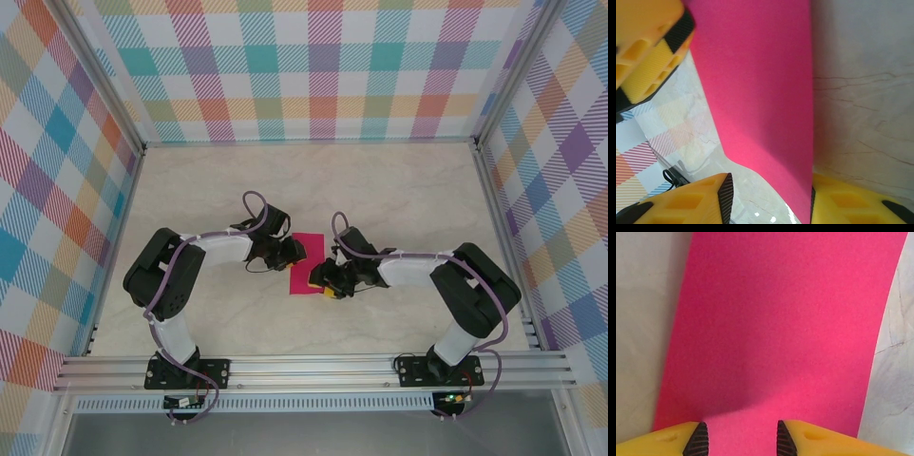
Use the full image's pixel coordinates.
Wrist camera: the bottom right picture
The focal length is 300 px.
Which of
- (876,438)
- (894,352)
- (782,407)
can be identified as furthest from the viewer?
(876,438)

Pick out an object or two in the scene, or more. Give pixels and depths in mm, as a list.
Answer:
- sheet (787, 288): 94 mm

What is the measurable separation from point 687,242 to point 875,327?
0.09m

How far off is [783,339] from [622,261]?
5.6 centimetres

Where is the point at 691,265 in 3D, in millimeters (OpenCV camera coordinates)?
(-18, -19, 71)

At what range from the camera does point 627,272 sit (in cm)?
6.2

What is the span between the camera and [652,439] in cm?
7.5

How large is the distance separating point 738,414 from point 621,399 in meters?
0.04

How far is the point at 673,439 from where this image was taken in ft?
0.25

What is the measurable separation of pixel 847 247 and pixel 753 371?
5.2cm

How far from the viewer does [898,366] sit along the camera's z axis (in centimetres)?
16.3

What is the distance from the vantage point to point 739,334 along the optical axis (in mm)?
88

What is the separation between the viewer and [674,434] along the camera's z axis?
79 millimetres

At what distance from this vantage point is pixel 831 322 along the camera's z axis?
11.3cm

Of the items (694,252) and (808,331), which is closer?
(694,252)

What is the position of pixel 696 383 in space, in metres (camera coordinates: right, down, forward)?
(-0.019, 0.011, 0.086)

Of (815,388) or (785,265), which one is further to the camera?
(815,388)

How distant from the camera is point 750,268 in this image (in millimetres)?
82
